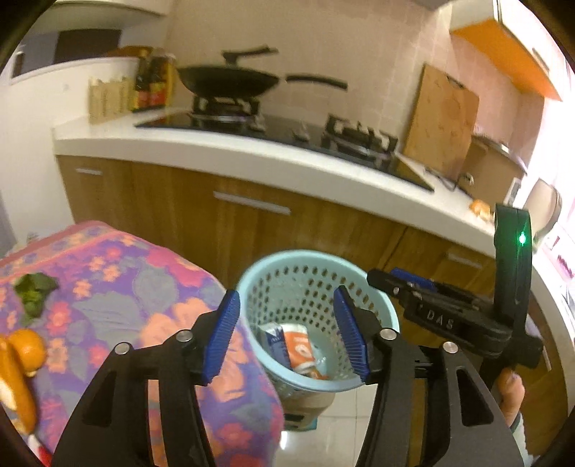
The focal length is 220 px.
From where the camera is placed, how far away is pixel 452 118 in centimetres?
63.3

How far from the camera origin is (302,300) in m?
0.49

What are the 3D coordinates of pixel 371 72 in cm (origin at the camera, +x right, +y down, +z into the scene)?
(32.8, -64.9, 64.3)

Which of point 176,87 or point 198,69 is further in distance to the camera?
point 176,87

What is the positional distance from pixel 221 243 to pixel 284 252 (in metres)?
0.14

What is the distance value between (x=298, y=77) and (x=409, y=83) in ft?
1.71

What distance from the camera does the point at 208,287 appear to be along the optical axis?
251mm

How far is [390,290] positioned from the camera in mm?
174

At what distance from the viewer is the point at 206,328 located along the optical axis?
0.08 m

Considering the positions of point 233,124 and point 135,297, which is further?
point 233,124

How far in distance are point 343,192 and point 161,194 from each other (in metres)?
0.37

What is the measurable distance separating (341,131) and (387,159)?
0.16 meters

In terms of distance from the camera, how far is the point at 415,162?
73.7 cm

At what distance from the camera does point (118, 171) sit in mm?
388

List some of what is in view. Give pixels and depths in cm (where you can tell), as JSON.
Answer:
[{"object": "wooden cutting board", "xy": [442, 121], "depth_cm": 65.2}, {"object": "black wok", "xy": [230, 81], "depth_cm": 44.6}, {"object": "white kitchen counter", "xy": [251, 158], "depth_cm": 33.6}, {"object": "floral cloth", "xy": [107, 287], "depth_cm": 19.8}, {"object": "light-blue perforated basket", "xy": [377, 301], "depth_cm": 37.8}, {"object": "green leaf", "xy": [33, 294]}]

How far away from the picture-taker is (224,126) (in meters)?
0.44

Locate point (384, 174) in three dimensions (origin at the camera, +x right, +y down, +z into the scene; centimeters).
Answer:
(19.3, -12.6, 39.9)
